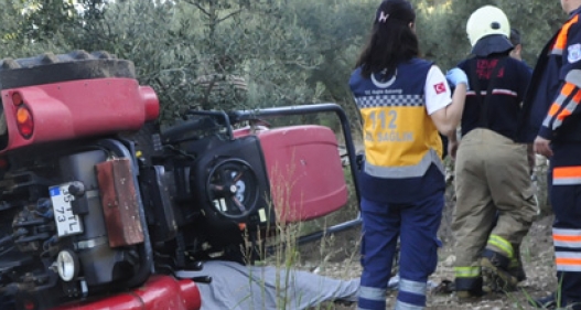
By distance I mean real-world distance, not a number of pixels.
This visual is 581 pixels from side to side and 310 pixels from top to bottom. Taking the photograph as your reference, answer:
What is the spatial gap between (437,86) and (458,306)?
2065 millimetres

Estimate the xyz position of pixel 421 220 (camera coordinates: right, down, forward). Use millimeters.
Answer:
(689, 343, 5319)

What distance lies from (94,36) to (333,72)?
320 inches

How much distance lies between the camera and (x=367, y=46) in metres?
5.46

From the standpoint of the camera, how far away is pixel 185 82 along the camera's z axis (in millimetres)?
7759

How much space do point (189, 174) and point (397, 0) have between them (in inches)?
73.8

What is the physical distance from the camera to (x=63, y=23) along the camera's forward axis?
29.5 ft

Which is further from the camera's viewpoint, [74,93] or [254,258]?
[254,258]

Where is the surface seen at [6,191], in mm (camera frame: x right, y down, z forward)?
(-1604, 204, 5580)

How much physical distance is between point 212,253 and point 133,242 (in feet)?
5.61

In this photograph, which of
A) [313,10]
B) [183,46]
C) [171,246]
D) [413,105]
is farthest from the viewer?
[313,10]

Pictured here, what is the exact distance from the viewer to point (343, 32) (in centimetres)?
1700

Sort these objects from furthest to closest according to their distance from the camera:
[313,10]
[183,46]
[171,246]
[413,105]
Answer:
[313,10] > [183,46] > [171,246] > [413,105]

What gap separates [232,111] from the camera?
6.88 meters

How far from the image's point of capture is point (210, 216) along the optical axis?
6.42 metres

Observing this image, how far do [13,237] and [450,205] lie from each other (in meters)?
6.52

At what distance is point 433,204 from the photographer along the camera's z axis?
5353 mm

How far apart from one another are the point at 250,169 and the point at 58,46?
9.98ft

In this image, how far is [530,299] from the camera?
5626 millimetres

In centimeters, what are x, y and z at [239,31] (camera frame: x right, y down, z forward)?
(-49, -118, 962)

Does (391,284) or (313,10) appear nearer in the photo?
(391,284)

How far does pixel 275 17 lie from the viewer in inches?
404

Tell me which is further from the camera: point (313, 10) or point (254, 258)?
point (313, 10)
